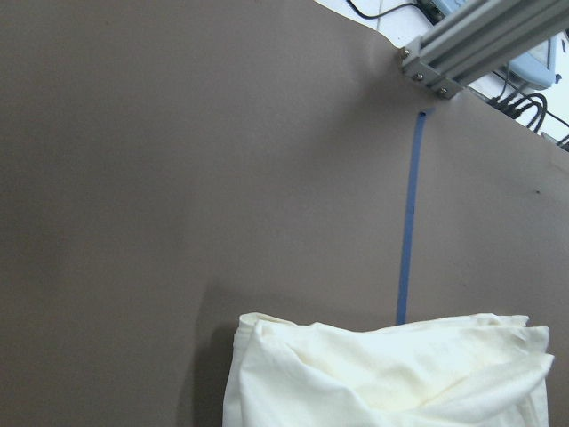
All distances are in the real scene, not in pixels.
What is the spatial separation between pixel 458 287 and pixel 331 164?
0.17m

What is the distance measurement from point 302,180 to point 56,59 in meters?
0.18

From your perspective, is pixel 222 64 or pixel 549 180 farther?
pixel 549 180

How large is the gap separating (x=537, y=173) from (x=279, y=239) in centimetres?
34.9

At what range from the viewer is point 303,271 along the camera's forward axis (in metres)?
0.31

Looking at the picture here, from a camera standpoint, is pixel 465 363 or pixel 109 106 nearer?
pixel 109 106

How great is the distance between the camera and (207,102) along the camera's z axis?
11.83 inches

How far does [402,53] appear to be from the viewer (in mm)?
399

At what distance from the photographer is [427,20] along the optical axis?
2.020 ft

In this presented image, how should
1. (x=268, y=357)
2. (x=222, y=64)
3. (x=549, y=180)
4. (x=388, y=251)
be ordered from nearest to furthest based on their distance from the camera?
(x=268, y=357) → (x=222, y=64) → (x=388, y=251) → (x=549, y=180)

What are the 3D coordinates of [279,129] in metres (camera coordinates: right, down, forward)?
(-0.004, -0.068, 0.324)

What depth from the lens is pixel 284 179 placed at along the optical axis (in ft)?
1.04

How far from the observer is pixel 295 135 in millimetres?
330

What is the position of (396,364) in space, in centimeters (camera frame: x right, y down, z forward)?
(8.6, 11.4, 31.8)

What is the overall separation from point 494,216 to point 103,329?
374mm

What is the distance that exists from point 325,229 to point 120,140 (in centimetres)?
16.1

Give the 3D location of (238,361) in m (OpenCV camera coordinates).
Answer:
(-0.029, 0.092, 0.260)

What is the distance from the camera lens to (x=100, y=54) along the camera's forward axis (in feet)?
0.89

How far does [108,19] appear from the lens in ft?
0.92

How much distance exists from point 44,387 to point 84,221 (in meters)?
0.09

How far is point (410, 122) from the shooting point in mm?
395

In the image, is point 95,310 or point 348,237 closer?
point 95,310

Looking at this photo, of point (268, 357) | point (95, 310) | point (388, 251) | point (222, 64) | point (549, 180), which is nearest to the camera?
point (95, 310)
